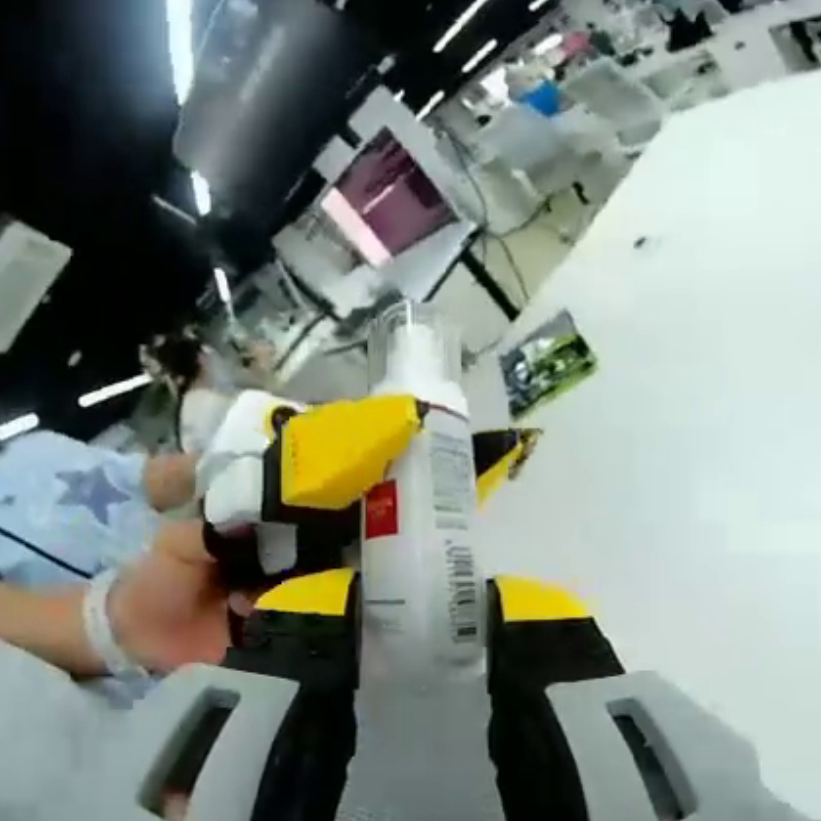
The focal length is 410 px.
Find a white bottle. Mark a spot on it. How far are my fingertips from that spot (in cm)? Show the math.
Where the fingertips would meet: pixel (444, 555), depth ≈ 12.8 cm
White bottle: pixel (419, 569), depth ≈ 9.3 cm
Ahead = object depth - fingertip depth = 9.3 - 12.8 = -3.5 cm
Right of the fingertips ≈ -0.9 cm
Down from the fingertips ≈ -1.1 cm
Straight-line distance = sqrt(ahead^2 + right^2 + down^2) = sqrt((-3.5)^2 + (-0.9)^2 + (-1.1)^2) = 3.8 cm
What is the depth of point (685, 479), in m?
0.241
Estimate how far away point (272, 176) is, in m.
0.740
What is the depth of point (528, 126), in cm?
227.0
